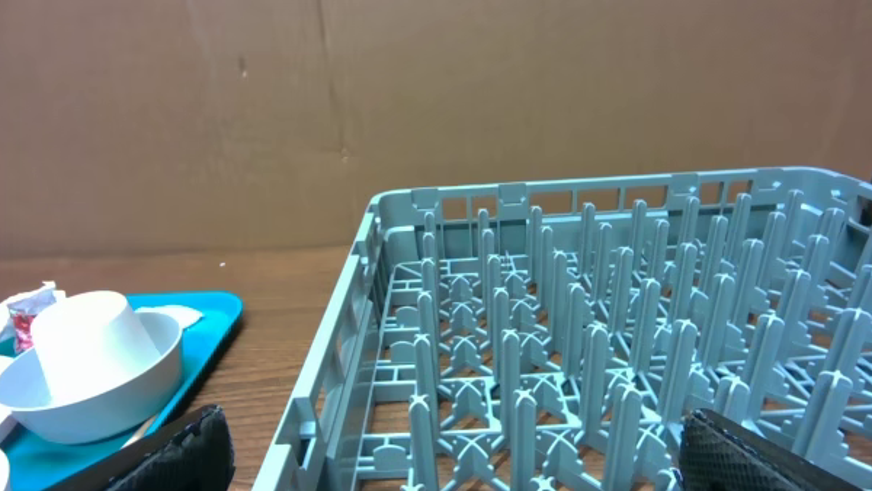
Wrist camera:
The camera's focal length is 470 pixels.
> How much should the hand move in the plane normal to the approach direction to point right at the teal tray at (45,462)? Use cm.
Left by 28.5 cm, down by 19.3 cm
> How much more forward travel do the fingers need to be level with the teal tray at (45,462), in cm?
About 16.3 cm
